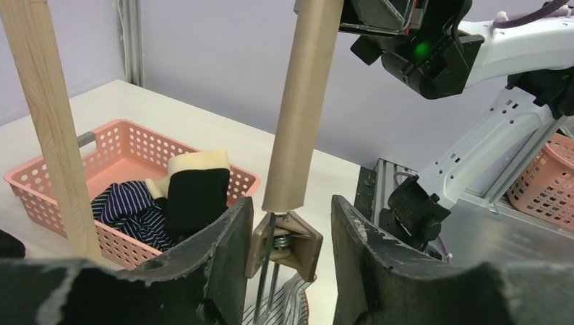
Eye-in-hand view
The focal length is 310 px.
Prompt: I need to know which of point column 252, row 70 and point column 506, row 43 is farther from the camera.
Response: Point column 252, row 70

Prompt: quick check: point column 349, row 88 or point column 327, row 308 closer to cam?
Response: Point column 327, row 308

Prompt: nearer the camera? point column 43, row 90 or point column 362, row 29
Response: Point column 362, row 29

